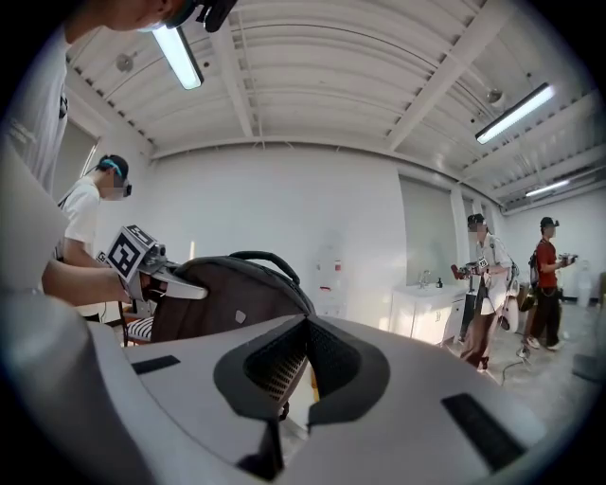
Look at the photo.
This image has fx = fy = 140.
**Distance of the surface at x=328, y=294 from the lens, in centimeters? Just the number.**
131.0

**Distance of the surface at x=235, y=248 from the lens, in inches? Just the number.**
64.9

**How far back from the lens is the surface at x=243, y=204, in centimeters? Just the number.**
173.6

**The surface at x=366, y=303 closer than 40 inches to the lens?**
No.

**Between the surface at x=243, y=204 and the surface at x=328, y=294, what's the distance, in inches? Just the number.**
58.5

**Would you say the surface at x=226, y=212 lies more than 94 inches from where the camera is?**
No.

